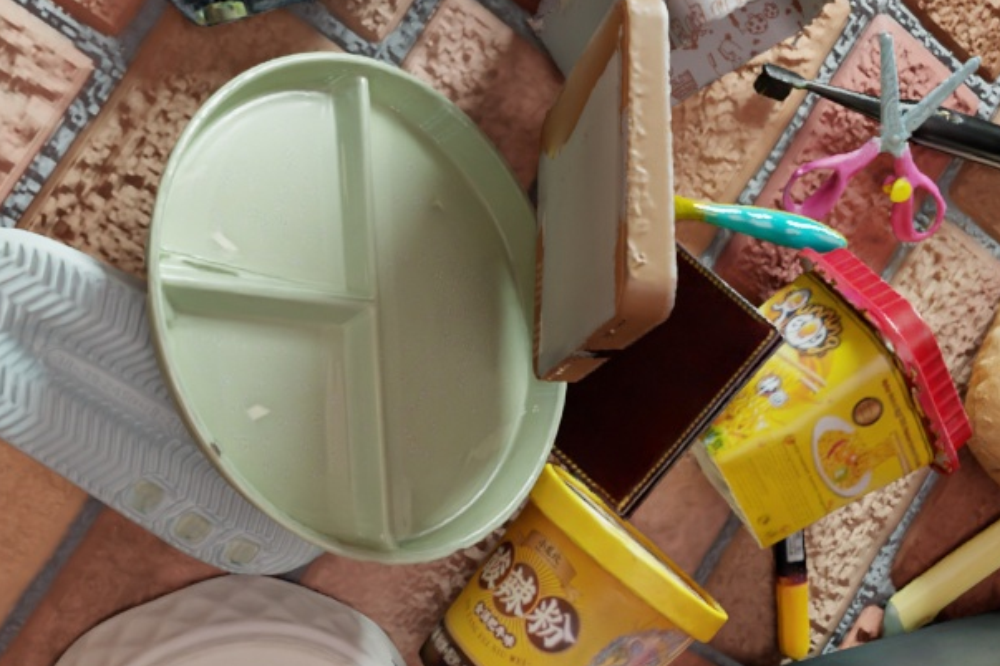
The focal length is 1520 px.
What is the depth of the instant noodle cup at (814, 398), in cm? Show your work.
Opposite edges: (693, 451), (936, 341)
Real size across the view ≈ 13.8 cm
Size in pixels = sqrt((936 - 693)^2 + (451 - 341)^2) = 267 px
Depth = focal length * real size / size in pixels = 1520 * 13.8 / 267 = 78.6 cm
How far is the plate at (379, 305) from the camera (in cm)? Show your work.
Opposite edges: (354, 54), (354, 557)
Real size across the view ≈ 22.5 cm
Size in pixels = 557 - 54 = 503 px
Depth = focal length * real size / size in pixels = 1520 * 22.5 / 503 = 68.0 cm
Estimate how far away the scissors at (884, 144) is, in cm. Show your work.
Opposite edges: (972, 57), (924, 240)
Real size across the view ≈ 10.2 cm
Size in pixels = sqrt((972 - 924)^2 + (240 - 57)^2) = 189 px
Depth = focal length * real size / size in pixels = 1520 * 10.2 / 189 = 82.0 cm
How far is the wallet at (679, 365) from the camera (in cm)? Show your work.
Opposite edges: (734, 289), (580, 477)
Real size across the view ≈ 12.1 cm
Size in pixels = sqrt((734 - 580)^2 + (477 - 289)^2) = 243 px
Depth = focal length * real size / size in pixels = 1520 * 12.1 / 243 = 75.7 cm
